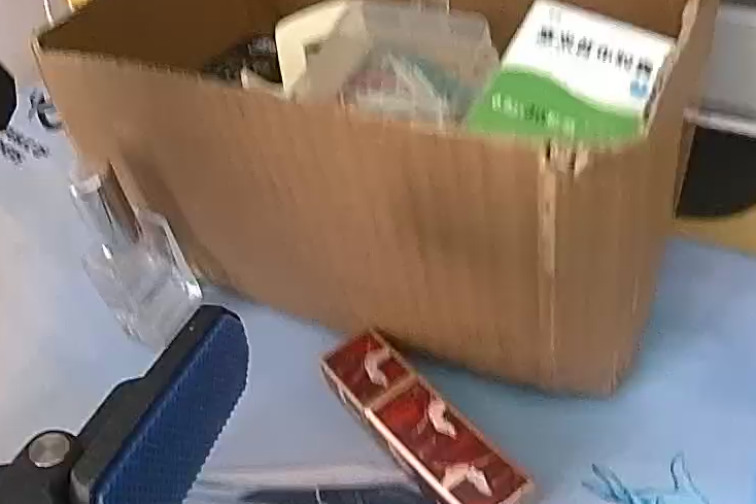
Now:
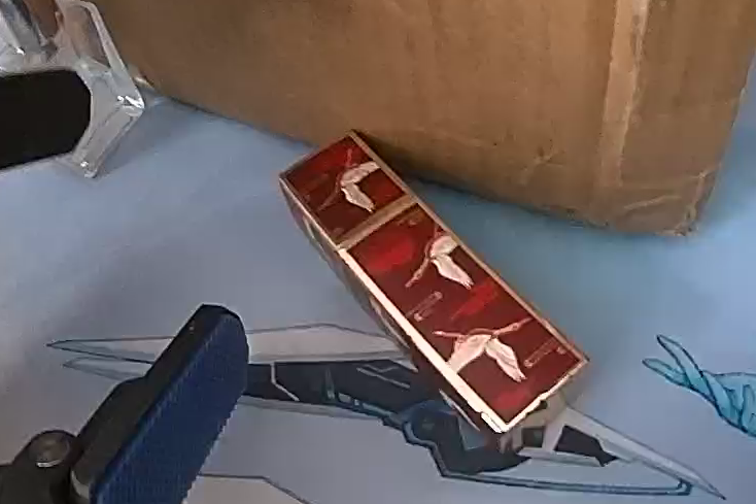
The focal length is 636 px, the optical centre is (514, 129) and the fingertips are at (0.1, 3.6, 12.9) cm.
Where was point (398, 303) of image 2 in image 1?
[406, 444]
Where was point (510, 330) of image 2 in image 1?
[482, 462]
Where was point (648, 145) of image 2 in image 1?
[570, 340]
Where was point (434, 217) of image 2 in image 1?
[430, 389]
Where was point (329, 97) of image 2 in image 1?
[353, 304]
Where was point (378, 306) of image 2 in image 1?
[392, 448]
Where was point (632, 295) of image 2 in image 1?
[573, 437]
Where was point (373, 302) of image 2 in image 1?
[388, 445]
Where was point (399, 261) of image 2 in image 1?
[407, 419]
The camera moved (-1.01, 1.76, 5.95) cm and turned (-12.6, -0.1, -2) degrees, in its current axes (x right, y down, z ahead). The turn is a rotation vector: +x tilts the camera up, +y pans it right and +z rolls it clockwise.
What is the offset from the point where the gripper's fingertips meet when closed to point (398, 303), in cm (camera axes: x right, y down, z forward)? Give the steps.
In image 1: (406, 444)
Lens distortion: too large to triangulate
Depth ≈ 11.3 cm
Right of the camera = (x - centre x) · depth / focal length = (398 - 514) · 11.3 / 636 = -2.1 cm
Down from the camera = (y - centre y) · depth / focal length = (303 - 129) · 11.3 / 636 = 3.1 cm
From the fingertips = (right, down, depth) - fingertips = (-2.1, 3.1, 11.3) - (0.1, 3.6, 12.9) = (-2.2, -0.5, -1.6) cm
Is that point where the fingertips would close? maybe
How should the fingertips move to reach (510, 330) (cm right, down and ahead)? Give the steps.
In image 1: (482, 462)
Lens distortion: too large to triangulate
Depth ≈ 11.0 cm
Right of the camera = (x - centre x) · depth / focal length = (510 - 514) · 11.0 / 636 = -0.1 cm
Down from the camera = (y - centre y) · depth / focal length = (330 - 129) · 11.0 / 636 = 3.5 cm
From the fingertips = (right, down, depth) - fingertips = (-0.1, 3.5, 11.0) - (0.1, 3.6, 12.9) = (-0.2, -0.1, -1.9) cm
Is that point where the fingertips would close? yes
